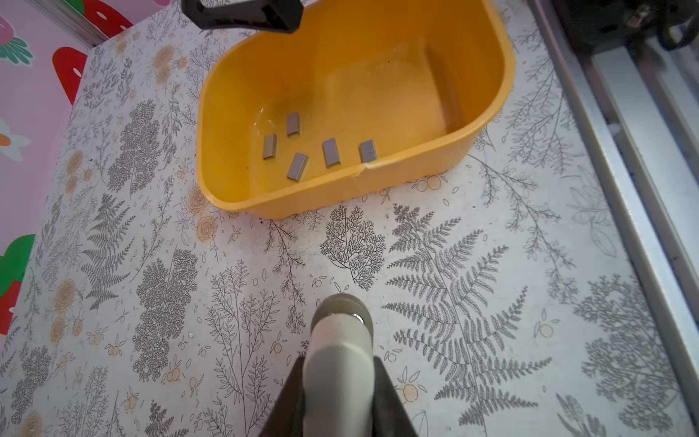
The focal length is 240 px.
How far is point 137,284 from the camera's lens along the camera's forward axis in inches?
11.54

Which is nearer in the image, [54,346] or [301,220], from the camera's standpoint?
[301,220]

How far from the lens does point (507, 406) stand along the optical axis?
6.30 inches

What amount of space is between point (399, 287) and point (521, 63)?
0.692 feet

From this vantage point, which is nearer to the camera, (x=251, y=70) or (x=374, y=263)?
(x=374, y=263)

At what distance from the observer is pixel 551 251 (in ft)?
0.568

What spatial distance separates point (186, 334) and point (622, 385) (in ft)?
1.138

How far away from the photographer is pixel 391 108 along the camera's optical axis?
238 millimetres

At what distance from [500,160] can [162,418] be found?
0.382 metres

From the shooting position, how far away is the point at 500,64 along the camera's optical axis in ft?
0.498

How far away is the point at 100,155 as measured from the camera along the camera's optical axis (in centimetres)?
39.0

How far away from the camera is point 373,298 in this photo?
0.667 feet

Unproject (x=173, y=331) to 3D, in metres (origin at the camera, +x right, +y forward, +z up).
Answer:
(-0.176, 0.259, -0.101)

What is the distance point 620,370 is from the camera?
5.83 inches

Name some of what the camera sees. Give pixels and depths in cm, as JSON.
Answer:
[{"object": "yellow tray", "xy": [341, 190], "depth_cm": 19.3}, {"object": "white stapler", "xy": [341, 341], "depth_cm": 7.2}]

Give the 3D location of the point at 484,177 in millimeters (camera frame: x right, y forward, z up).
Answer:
(118, 199, 39)

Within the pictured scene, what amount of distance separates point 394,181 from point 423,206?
0.111 ft

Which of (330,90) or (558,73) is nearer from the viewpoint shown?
(558,73)
